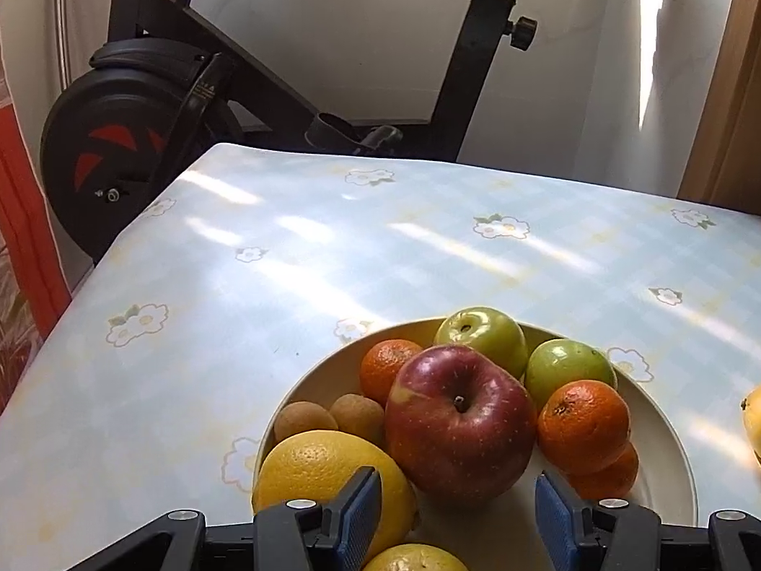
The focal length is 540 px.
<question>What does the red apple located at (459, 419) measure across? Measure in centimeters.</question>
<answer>approx. 6.1 cm</answer>
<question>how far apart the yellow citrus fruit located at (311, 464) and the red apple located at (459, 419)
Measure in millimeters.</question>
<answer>approx. 57 mm</answer>
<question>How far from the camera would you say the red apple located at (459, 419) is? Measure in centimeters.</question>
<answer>approx. 20.0 cm</answer>
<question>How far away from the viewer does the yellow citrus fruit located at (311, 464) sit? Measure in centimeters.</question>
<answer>approx. 18.3 cm</answer>
